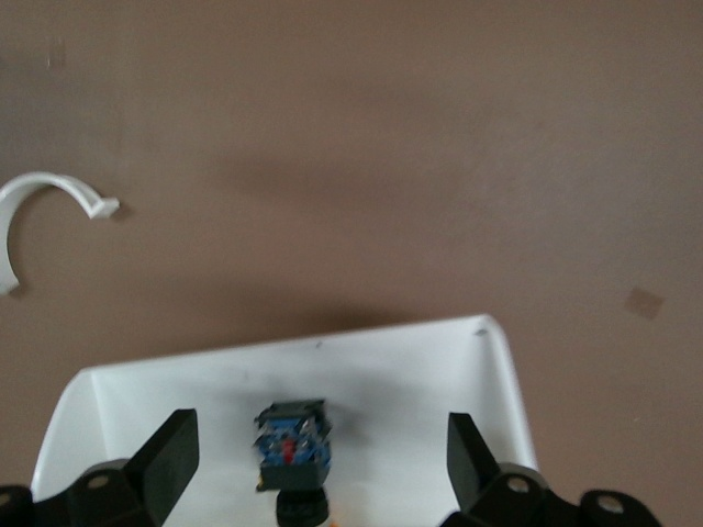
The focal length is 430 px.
Question: what's the real distance the spot at column 212, row 107 to the spot at column 255, row 264
A: 0.098 meters B: 0.180 meters
Answer: B

Question: Of the two, the spot at column 213, row 105 and the spot at column 357, row 475, which is closest to the camera?
A: the spot at column 213, row 105 B: the spot at column 357, row 475
Answer: B

Question: The spot at column 53, row 257 — depth?
A: 0.513 meters B: 0.958 meters C: 0.147 meters D: 0.275 meters
Answer: A

Question: What depth would a depth sensor at the camera report for the spot at column 212, row 107?
A: 0.466 meters B: 1.330 meters C: 0.661 meters D: 0.938 meters
Answer: A

Question: camera to the spot at column 152, row 278 distance pls
A: 2.758 meters B: 0.875 meters C: 1.554 meters D: 0.493 meters
Answer: D

Question: What is the distance between the camera and the spot at column 260, row 174?
A: 2.193 meters B: 0.463 meters C: 1.007 meters
Answer: B

